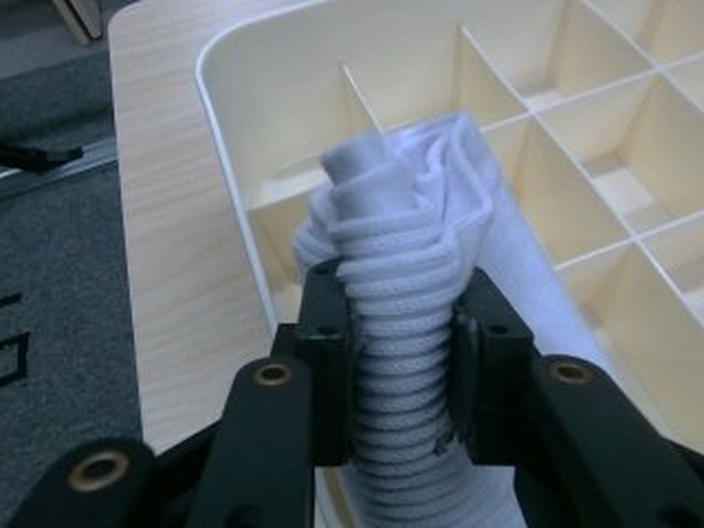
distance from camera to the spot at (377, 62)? 21.5cm
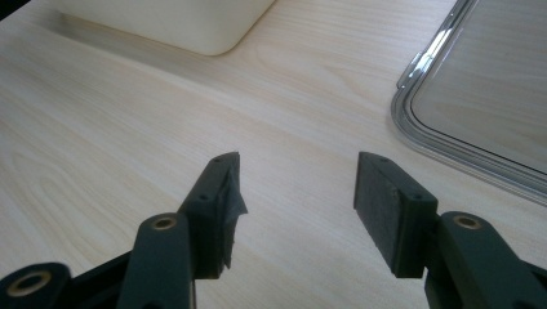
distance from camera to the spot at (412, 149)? 17.6cm
